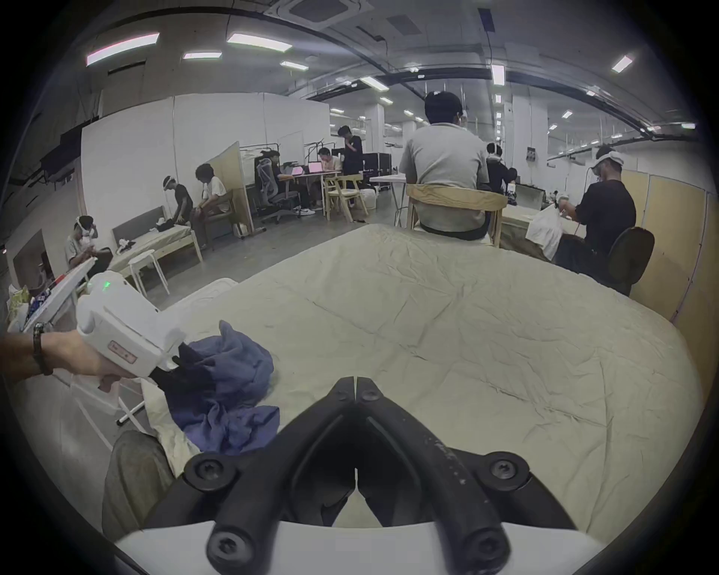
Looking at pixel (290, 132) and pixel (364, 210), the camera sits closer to pixel (364, 210).
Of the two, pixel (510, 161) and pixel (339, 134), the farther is pixel (510, 161).
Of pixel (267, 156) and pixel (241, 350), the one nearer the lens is pixel (241, 350).
